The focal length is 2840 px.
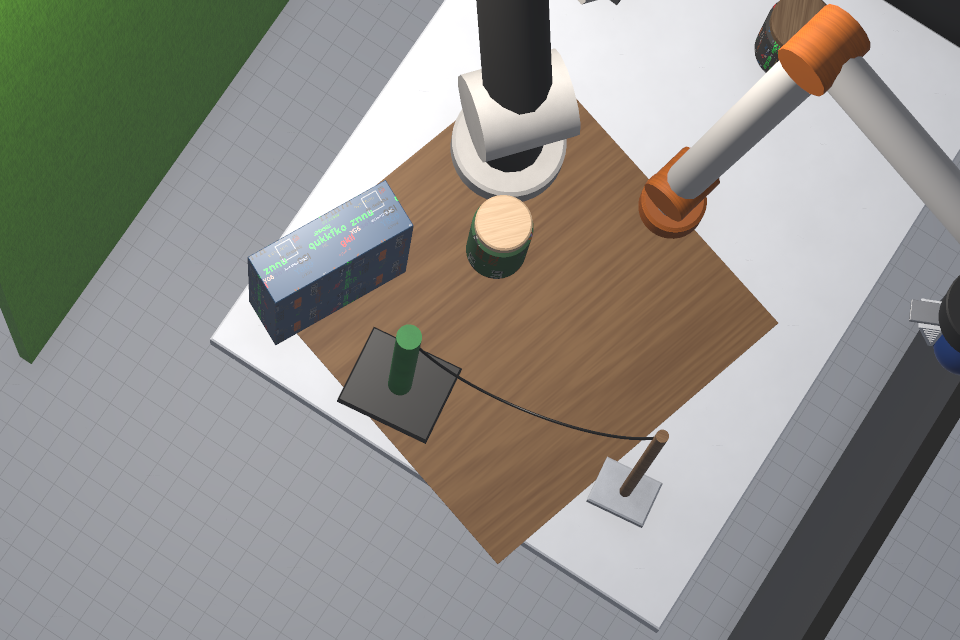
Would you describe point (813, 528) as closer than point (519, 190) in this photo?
No

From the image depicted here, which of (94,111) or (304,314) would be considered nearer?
(304,314)

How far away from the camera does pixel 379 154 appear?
316.0 cm

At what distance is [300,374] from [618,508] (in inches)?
14.78

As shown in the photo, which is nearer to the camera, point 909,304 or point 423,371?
point 423,371

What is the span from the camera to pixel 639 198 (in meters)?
3.158

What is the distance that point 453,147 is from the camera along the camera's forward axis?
10.277ft

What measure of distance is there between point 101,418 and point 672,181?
47.61 inches

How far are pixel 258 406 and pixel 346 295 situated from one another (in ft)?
3.042

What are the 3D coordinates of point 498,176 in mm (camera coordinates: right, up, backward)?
(20, 158, -3125)

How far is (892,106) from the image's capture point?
8.201 ft

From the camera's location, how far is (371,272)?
3.033 meters

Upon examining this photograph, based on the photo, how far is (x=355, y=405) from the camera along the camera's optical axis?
3.074 meters

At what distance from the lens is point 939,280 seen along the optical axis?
4080mm

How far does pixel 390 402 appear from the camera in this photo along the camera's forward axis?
3.078 metres

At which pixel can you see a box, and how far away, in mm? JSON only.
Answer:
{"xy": [329, 262], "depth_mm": 2926}

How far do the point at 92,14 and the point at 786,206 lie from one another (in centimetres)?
80.5

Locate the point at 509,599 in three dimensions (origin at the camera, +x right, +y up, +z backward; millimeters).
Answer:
(41, -387, -3929)
